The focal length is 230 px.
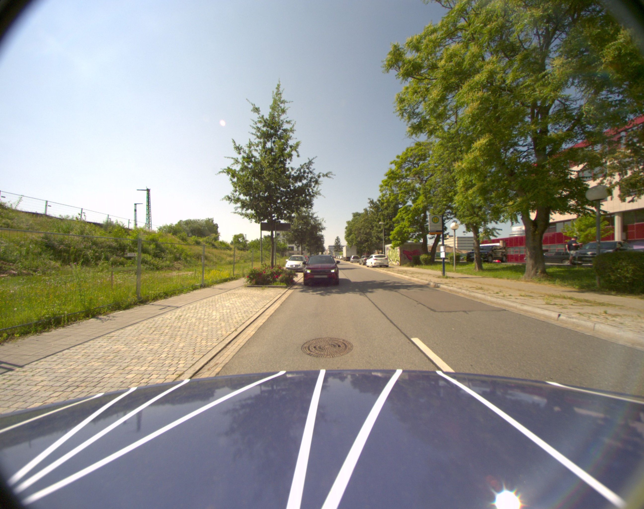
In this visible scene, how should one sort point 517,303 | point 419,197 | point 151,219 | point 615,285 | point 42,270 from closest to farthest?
1. point 517,303
2. point 615,285
3. point 42,270
4. point 419,197
5. point 151,219

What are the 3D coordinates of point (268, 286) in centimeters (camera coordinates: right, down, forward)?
(-278, 150, 1149)

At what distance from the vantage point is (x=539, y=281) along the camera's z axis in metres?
9.72

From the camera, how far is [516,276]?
11.2m

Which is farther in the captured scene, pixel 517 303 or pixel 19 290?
pixel 19 290

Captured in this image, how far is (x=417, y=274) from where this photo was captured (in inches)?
635

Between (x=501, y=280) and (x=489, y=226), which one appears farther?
(x=489, y=226)

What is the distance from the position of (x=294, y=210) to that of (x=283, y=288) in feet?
15.5

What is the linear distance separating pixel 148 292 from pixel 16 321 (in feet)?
12.5

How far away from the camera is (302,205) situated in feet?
40.2

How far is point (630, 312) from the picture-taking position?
541 cm

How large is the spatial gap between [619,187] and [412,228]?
17.9 m

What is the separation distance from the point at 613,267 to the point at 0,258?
24.8 meters

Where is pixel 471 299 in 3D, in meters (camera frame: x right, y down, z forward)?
(4.85, 1.40, 7.38)

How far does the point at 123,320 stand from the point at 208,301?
2577 millimetres

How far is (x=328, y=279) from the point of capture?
1122cm

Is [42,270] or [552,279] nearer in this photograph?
[552,279]

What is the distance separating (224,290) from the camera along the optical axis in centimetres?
1053

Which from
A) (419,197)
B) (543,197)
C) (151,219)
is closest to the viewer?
(543,197)

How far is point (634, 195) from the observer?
20.2 ft

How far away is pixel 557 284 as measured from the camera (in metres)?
8.82

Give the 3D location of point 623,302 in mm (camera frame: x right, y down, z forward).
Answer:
(8410, 1266, 6346)

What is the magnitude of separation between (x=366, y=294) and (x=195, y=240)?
4869 cm
